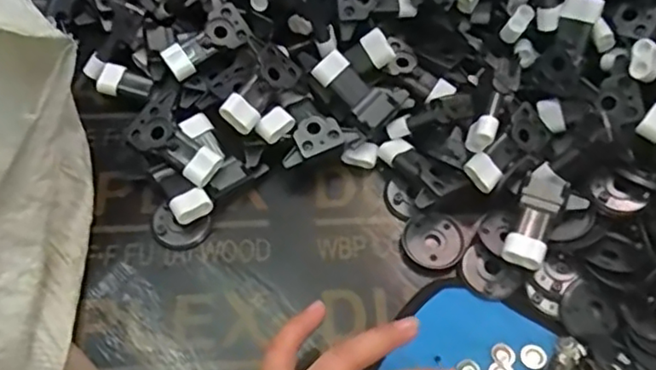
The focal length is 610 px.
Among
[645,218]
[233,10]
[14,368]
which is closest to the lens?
[14,368]

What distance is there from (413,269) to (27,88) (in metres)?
0.272

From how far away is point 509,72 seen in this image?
423 millimetres

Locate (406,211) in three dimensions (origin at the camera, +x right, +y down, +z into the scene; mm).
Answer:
(57, 19, 439)

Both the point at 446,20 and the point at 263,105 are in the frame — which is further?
the point at 446,20

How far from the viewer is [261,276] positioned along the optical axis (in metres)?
0.414

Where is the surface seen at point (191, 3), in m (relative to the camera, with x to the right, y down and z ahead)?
(-0.105, -0.139, 0.469)

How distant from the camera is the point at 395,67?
18.12 inches

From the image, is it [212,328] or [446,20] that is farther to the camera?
[446,20]

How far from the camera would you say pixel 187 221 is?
416 mm

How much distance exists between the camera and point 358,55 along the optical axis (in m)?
0.455

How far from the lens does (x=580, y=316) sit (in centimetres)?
38.9

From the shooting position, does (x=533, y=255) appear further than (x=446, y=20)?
No

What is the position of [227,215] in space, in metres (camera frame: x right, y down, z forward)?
(-0.072, 0.022, 0.436)

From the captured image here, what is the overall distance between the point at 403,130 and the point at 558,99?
11.1cm

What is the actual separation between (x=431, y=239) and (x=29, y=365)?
0.268 metres

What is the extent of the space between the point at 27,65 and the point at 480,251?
1.028ft

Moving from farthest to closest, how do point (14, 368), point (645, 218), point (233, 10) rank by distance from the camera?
point (233, 10)
point (645, 218)
point (14, 368)

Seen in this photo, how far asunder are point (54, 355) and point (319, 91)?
0.254 metres

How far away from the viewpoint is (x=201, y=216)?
16.70 inches

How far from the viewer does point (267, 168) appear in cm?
45.0

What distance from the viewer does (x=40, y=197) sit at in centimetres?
37.7

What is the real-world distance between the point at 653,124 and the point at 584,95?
4.7 centimetres
